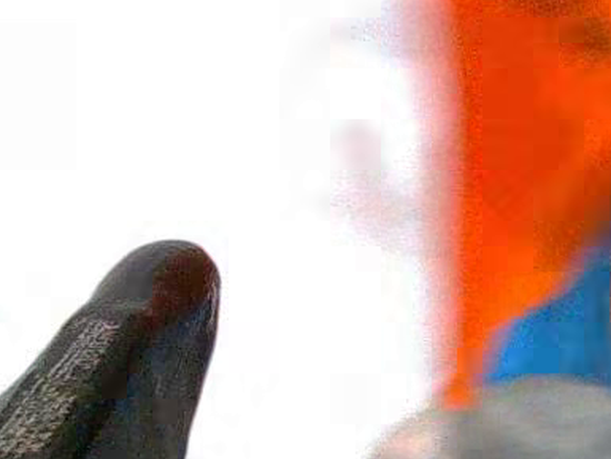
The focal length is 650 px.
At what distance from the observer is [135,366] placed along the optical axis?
7.0 centimetres

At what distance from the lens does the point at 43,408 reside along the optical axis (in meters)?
0.06

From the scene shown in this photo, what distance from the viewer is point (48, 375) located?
0.223 feet

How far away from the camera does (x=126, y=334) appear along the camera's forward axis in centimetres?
7.3

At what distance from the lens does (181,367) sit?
8.4 cm

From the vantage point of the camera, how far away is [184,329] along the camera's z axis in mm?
84

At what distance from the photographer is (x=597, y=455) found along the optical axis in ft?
2.73
